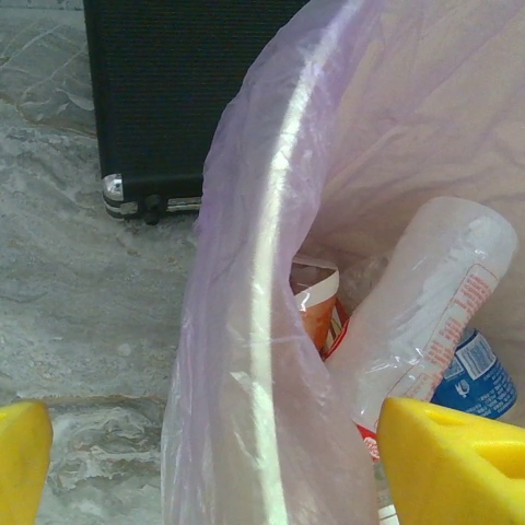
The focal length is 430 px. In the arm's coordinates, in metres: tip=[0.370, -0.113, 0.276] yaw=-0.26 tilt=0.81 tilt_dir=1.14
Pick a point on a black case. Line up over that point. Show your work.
Black case: at (171, 60)
Going straight down, the gripper lands at: (154, 420)
Error right in the image ~ -0.001 m
Error up in the image ~ 0.284 m
Image right, in the arm's axes = (cos(yaw), sin(yaw)) = (cos(-0.26), sin(-0.26)) = (0.966, -0.257)
Image up, in the arm's axes = (-sin(yaw), cos(yaw)) = (0.257, 0.966)
Move = error right * image right + error up * image up = -0.001 * (0.966, -0.257) + 0.284 * (0.257, 0.966) = (0.072, 0.275) m
New position = tip + move = (0.370, -0.113) + (0.072, 0.275) = (0.442, 0.162) m
Length of the move = sqrt(0.072**2 + 0.275**2) = 0.284 m
Lined up before moving (within 0.02 m)? 0.284 >= 0.02, so no
